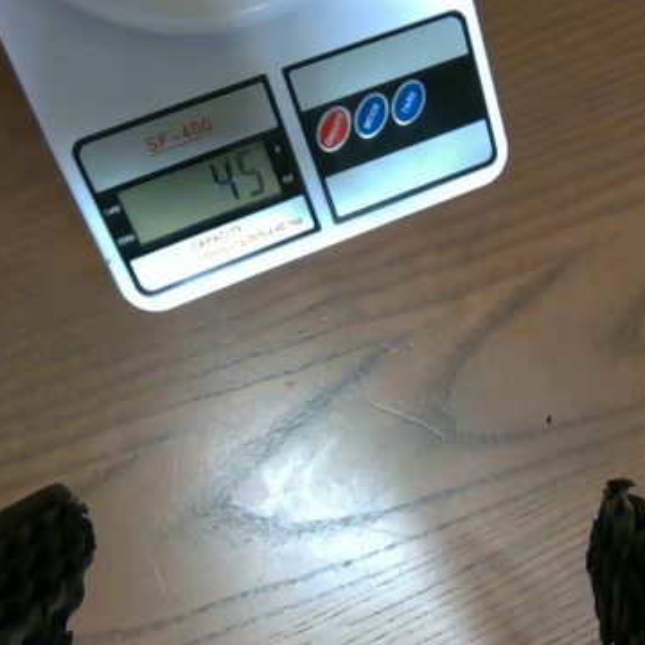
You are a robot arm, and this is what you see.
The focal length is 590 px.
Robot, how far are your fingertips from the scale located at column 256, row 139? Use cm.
14.3 cm

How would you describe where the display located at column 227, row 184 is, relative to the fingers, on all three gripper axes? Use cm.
left 4.0 cm, up 2.7 cm, forward 12.8 cm

